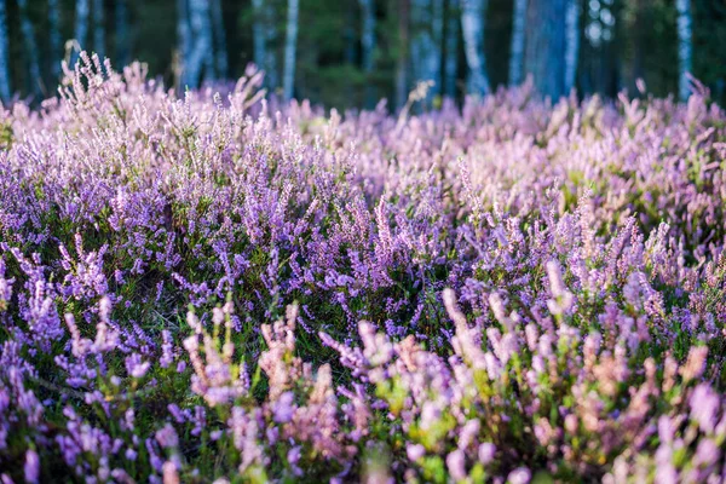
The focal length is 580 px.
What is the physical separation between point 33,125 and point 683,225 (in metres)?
4.81

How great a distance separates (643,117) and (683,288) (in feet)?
12.7

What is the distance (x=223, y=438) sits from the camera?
83.6 inches

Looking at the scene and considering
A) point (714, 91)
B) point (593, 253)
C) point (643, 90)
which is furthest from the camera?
point (714, 91)

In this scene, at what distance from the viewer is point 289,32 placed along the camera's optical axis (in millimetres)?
17328

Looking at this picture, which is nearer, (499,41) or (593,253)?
(593,253)

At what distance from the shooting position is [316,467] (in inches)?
77.4

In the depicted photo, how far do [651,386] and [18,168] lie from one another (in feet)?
10.4

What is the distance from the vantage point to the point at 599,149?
4.35m

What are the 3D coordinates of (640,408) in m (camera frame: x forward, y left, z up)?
(1.69, -0.81, -0.49)

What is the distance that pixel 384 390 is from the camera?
1860 mm

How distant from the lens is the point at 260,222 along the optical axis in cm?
302

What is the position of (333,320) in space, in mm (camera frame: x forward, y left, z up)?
(2828, 145, -382)

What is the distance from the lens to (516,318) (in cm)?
232

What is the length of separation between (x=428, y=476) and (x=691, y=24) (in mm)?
12894

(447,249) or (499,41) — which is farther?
(499,41)

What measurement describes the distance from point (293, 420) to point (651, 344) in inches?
61.9

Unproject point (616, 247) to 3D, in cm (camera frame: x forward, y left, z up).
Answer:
(272, -119, -3)

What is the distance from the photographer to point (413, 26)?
16.1 meters

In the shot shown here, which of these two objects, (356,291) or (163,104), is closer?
(356,291)

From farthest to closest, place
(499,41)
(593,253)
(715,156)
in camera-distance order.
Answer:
(499,41) → (715,156) → (593,253)

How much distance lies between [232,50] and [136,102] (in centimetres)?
2362

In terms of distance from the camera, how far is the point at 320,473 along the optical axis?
1958 mm
